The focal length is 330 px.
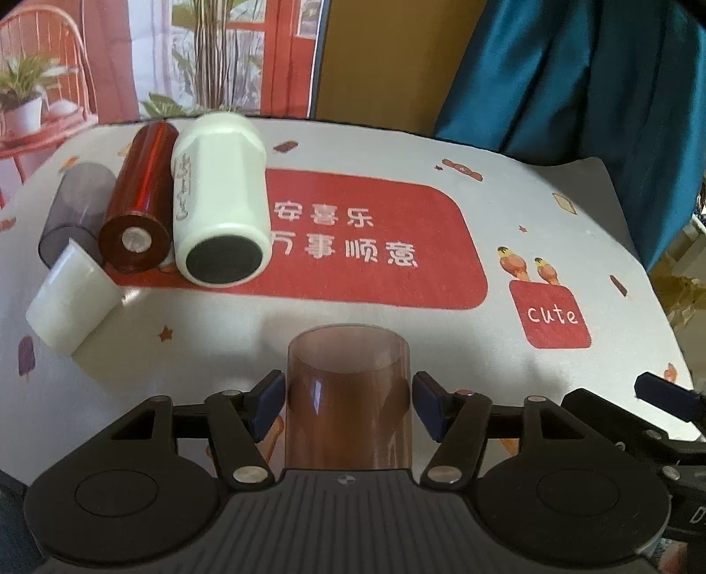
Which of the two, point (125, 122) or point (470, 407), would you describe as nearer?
point (470, 407)

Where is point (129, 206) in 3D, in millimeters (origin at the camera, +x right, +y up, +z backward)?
(-167, 71, -204)

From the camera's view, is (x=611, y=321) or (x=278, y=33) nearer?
(x=611, y=321)

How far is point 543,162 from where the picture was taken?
1.570 ft

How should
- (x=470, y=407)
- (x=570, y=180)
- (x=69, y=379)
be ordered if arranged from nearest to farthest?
(x=470, y=407)
(x=69, y=379)
(x=570, y=180)

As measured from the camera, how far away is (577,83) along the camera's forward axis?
1.007ft

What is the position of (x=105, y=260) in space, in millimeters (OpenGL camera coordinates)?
(-203, 33, -221)

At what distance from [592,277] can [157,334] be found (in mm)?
461

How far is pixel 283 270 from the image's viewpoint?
260mm

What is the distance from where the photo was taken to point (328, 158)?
0.375 meters

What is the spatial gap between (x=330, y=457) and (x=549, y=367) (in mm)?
217

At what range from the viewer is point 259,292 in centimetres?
24.3

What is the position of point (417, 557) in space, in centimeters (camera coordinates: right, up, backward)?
(1.1, -4.0, -3.9)

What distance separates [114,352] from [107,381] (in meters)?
0.023

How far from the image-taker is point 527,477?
0.053 metres

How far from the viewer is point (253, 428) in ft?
0.328

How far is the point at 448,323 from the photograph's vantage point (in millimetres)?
254

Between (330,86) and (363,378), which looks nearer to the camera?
(363,378)

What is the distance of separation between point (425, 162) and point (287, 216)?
0.720ft

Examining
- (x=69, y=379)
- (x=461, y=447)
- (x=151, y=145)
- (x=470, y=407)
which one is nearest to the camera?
(x=461, y=447)

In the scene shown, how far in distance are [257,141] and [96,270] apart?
16.6cm

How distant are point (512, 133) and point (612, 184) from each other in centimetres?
20.5

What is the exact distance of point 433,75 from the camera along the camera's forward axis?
429mm
